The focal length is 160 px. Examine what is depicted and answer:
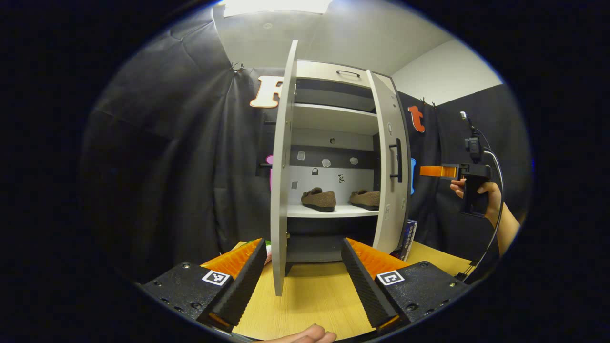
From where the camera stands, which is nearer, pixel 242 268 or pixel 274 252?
pixel 242 268

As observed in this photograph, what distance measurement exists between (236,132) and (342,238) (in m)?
0.877

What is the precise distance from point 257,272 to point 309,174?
0.666 meters

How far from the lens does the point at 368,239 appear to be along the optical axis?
2.090 feet

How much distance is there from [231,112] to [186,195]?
60.3cm

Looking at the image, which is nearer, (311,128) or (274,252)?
(274,252)

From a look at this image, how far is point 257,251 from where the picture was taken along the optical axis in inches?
4.41

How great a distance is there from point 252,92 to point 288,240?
3.273 feet

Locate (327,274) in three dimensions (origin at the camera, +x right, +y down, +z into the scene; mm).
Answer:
(90, 461, 486)

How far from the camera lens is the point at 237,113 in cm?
80.2

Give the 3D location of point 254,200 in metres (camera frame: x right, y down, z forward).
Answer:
(-0.286, 0.176, 0.826)

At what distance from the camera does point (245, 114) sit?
80.8cm

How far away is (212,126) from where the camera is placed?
0.673m

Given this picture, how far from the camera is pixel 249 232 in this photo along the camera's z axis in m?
0.821

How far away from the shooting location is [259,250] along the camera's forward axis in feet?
0.382

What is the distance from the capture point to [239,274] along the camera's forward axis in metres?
0.072

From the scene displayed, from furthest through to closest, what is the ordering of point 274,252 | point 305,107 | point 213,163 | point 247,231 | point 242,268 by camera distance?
1. point 247,231
2. point 213,163
3. point 305,107
4. point 274,252
5. point 242,268

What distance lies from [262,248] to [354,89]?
0.759 metres

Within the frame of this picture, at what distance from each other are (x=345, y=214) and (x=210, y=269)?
0.484 metres

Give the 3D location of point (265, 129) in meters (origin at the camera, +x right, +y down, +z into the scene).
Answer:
(-0.228, -0.287, 0.825)

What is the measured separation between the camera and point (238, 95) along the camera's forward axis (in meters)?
0.804

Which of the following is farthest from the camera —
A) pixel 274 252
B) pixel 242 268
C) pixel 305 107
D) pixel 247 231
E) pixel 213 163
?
pixel 247 231

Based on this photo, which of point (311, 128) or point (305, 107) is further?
point (311, 128)
